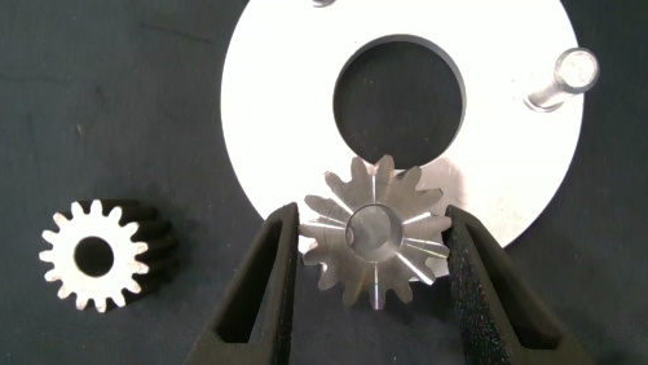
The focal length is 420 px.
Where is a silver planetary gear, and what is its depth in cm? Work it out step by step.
Pixel: (377, 231)
Opposite edges: (369, 295), (381, 159)
Size in pixels = √((381 - 369)² + (295 - 159)²) = 137 px
True size ≈ 3.9 cm
Depth = focal length · true size / size in pixels = 420 · 3.9 / 137 = 12.0 cm
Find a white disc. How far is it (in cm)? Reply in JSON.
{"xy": [499, 39], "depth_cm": 15.4}
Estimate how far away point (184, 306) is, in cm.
17.9
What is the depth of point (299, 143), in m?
0.16
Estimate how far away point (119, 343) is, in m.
0.18
